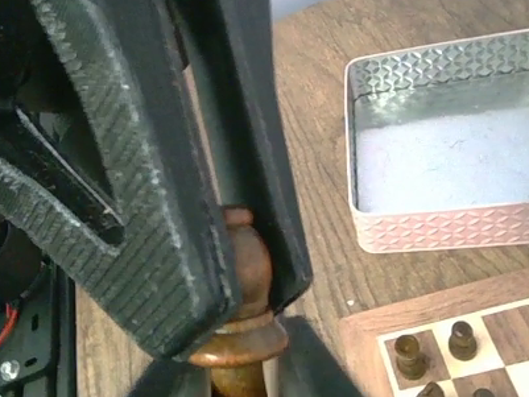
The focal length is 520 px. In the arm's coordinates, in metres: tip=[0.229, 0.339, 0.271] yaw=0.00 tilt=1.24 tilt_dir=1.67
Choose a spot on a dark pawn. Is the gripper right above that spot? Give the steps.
Dark pawn: pixel (463, 343)
Where the gripper would land: (242, 345)
Error right in the picture ~ 0.068 m
Error up in the picture ~ 0.085 m
Picture right, in the arm's axes = (cos(yaw), sin(yaw)) = (cos(0.00), sin(0.00)) = (1.000, 0.000)
Picture up, in the arm's axes = (-sin(yaw), cos(yaw)) = (0.000, 1.000)
Move = error right * picture right + error up * picture up = 0.068 * (1.000, 0.000) + 0.085 * (0.000, 1.000) = (0.068, 0.085) m
New position = tip + move = (0.229, 0.339) + (0.068, 0.085) = (0.297, 0.424) m
Length of the move = sqrt(0.068**2 + 0.085**2) = 0.109 m
Lined up (within 0.02 m)? 0.109 >= 0.02, so no
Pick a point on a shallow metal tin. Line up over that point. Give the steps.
Shallow metal tin: pixel (483, 143)
Where the gripper would land: (242, 345)
Error right in the picture ~ 0.136 m
Error up in the picture ~ 0.263 m
Picture right, in the arm's axes = (cos(yaw), sin(yaw)) = (cos(0.00), sin(0.00)) = (1.000, 0.000)
Picture up, in the arm's axes = (-sin(yaw), cos(yaw)) = (0.000, 1.000)
Move = error right * picture right + error up * picture up = 0.136 * (1.000, 0.000) + 0.263 * (0.000, 1.000) = (0.136, 0.263) m
New position = tip + move = (0.229, 0.339) + (0.136, 0.263) = (0.365, 0.602) m
Length of the move = sqrt(0.136**2 + 0.263**2) = 0.296 m
Already lined up (within 0.02 m)? 0.296 >= 0.02, so no
